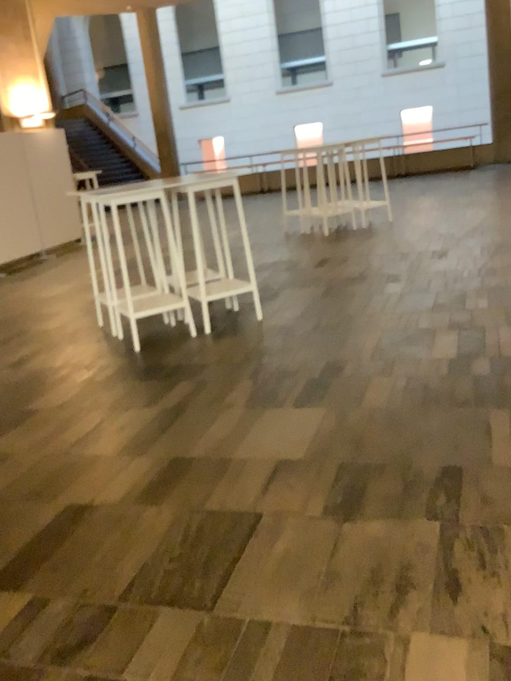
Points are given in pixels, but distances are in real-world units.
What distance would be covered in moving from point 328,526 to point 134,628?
81cm

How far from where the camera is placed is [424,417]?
353 cm

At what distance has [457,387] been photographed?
3829 mm

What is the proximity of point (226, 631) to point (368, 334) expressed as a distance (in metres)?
2.97

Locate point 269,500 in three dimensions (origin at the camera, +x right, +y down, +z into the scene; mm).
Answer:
(57, 651, 2941)

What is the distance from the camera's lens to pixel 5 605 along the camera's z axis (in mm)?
2468

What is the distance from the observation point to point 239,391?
166 inches

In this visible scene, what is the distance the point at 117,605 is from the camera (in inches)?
93.8

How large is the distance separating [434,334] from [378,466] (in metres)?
1.81

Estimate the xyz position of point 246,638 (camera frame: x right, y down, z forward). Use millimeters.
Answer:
(-27, 883, 2155)

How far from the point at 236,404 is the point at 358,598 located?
1868mm

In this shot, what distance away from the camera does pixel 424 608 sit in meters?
2.17

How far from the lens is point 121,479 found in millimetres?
3277

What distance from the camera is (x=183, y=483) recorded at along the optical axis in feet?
10.4

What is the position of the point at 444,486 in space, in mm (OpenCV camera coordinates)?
(748, 578, 2865)

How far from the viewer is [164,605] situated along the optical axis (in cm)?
235
